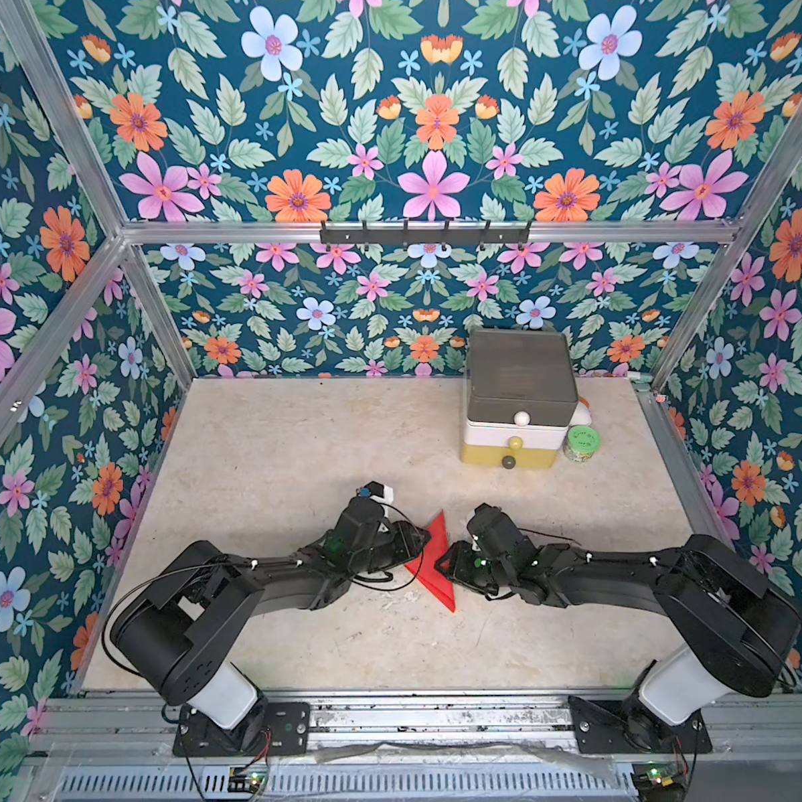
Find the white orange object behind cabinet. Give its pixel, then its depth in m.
(583, 414), 1.104 m
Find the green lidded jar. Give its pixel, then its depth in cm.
(582, 442), 104.5 cm
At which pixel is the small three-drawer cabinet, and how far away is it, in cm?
(521, 393), 91.8 cm
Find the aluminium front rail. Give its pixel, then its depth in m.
(79, 734), 0.765 m
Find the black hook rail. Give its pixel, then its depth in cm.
(446, 234), 93.4 cm
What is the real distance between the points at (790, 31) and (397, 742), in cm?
120.8
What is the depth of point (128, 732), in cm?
76.4
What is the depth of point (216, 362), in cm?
123.5
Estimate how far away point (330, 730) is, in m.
0.76
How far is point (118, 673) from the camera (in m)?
0.81
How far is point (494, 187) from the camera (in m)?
0.90
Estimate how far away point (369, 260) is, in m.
1.01
